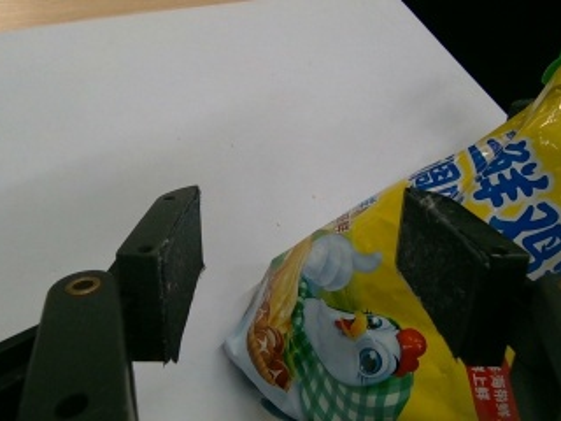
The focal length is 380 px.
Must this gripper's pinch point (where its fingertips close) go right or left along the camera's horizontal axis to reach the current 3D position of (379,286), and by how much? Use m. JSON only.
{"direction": "right", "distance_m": 0.032}

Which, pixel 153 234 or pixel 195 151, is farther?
pixel 195 151

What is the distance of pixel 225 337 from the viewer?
0.206 meters

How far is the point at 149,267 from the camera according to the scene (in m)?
0.071

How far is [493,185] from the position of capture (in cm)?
13.4

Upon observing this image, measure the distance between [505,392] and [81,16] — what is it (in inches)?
13.69

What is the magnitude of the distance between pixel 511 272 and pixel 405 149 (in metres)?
0.331

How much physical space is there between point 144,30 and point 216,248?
184mm

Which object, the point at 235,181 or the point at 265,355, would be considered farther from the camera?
the point at 235,181

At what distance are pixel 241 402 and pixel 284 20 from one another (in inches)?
14.03

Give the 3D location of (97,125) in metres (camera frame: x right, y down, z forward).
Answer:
(-0.114, -0.053, 0.230)

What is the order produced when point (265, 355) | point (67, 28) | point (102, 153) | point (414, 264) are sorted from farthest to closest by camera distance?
point (67, 28), point (102, 153), point (265, 355), point (414, 264)

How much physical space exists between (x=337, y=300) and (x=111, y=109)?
0.615 ft

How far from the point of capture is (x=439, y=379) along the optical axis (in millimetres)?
122

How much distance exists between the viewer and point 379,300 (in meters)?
0.144

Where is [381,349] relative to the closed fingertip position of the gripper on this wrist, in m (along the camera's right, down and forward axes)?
(0.031, 0.048, 0.025)

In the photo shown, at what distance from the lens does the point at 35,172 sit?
198mm

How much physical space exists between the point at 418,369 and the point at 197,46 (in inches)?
11.19

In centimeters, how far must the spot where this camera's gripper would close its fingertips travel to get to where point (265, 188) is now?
16.2

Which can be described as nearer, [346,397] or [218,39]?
[346,397]

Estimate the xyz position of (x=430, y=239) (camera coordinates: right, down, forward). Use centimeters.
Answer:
(3.5, 0.7, 9.1)

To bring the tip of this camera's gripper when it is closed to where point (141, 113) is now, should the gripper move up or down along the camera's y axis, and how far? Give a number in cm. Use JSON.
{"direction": "up", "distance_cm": 6.7}

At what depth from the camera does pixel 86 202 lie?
0.669ft

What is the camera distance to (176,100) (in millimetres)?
270

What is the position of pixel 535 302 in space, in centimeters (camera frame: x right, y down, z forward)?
(4.5, 1.6, 6.8)

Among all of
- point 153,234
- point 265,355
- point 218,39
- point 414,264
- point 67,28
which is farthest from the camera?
point 218,39

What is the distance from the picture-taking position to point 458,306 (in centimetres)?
8.0
